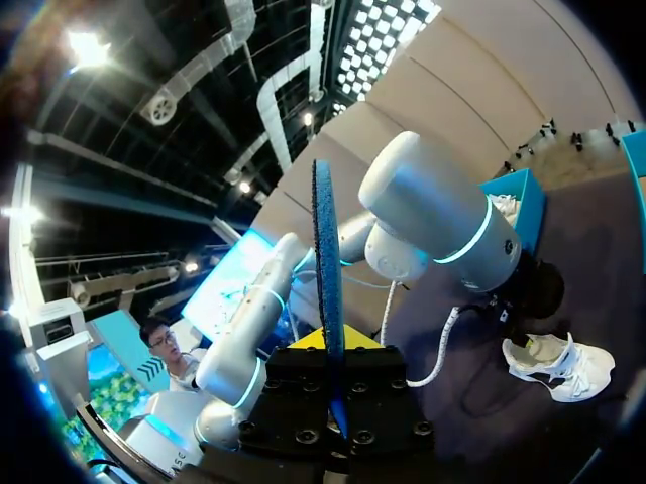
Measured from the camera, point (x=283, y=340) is 2.08 m away.
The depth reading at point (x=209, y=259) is 6.28 m.
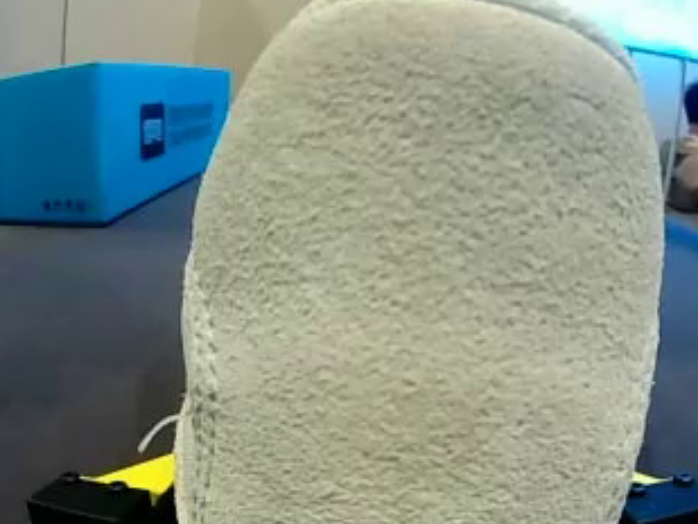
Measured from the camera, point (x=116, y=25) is 2.08 m away.
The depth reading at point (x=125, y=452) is 0.14 m.
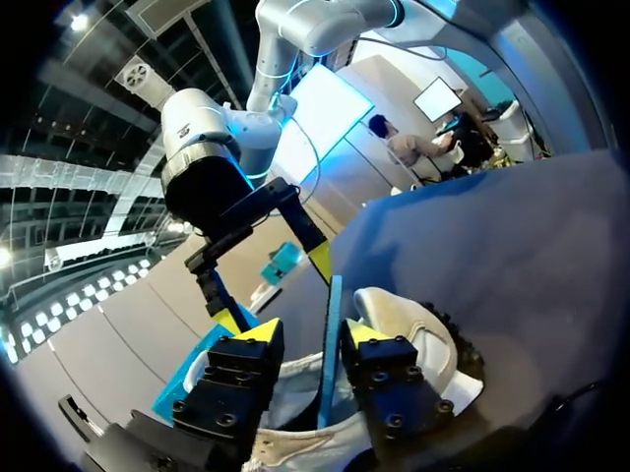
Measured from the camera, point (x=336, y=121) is 1.59 m away.
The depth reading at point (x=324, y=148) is 1.75 m.
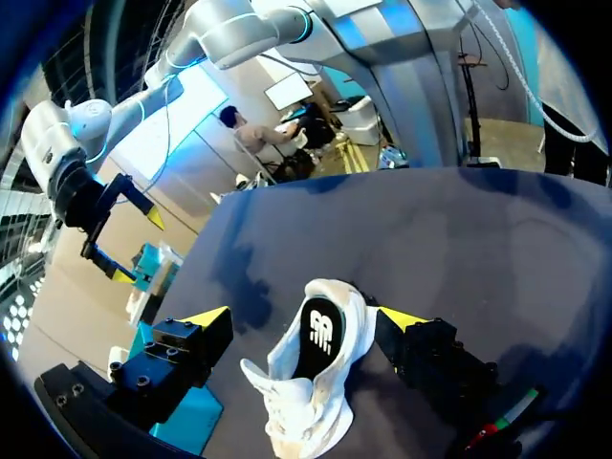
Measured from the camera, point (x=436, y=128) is 0.50 m away.
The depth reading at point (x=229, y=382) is 0.32 m.
